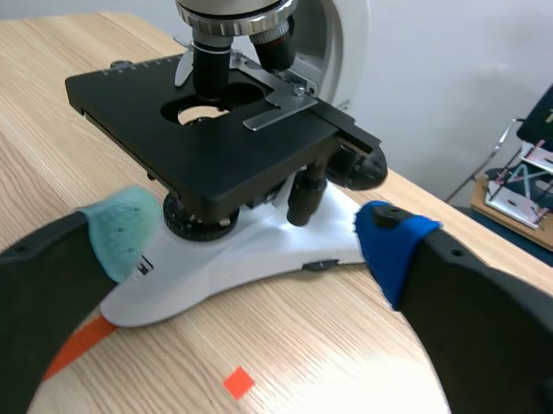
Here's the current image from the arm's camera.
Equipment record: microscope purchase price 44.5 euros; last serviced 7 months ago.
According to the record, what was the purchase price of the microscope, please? 44.5 euros
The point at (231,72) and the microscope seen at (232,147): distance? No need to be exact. around 0.09 m
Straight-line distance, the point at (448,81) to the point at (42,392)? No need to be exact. around 1.32 m
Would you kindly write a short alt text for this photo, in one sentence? A black and white microscope stands on a light wooden surface between two dark gripper fingers with coloured tips.
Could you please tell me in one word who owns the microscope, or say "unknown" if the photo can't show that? Unknown
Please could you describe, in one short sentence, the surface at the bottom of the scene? It is a light wood-grain tabletop with an orange-red square marking on it.
